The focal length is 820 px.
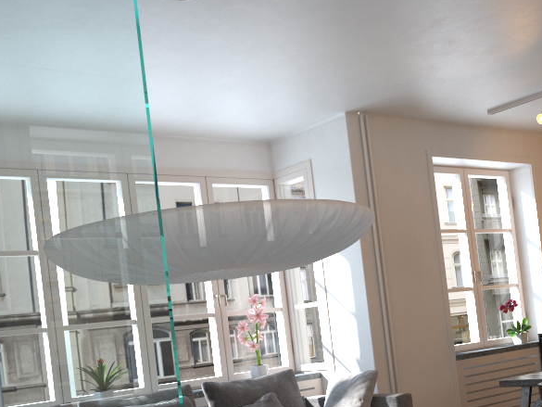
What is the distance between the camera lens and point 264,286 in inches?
2184

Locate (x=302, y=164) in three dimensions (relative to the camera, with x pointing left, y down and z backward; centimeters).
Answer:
(-26, -31, -679)

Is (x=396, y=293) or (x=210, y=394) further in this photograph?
(x=396, y=293)

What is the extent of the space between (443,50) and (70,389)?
12.3 ft

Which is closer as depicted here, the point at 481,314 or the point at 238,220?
the point at 238,220

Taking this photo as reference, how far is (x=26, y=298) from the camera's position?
8.03ft

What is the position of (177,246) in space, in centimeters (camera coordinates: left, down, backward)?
(35, 16, -312)

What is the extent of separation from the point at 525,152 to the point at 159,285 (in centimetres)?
658

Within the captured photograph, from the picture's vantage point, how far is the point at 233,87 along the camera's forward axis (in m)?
5.53

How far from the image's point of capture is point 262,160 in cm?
707

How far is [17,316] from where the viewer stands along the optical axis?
2508mm

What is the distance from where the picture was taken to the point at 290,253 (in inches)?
133

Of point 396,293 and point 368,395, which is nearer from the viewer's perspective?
point 368,395

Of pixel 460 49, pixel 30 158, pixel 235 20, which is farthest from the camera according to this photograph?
pixel 460 49

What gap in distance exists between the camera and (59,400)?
2279 millimetres

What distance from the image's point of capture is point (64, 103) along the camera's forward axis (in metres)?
2.22

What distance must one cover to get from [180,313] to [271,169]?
48247 millimetres

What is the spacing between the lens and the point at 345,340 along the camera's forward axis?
20.9 ft

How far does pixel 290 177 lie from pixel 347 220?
141 inches

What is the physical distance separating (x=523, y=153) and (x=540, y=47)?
2528 mm

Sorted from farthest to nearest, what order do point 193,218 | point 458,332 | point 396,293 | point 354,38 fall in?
point 458,332 → point 396,293 → point 354,38 → point 193,218

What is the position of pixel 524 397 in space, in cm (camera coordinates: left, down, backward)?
(-167, 126, -522)

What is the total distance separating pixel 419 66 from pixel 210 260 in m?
2.79
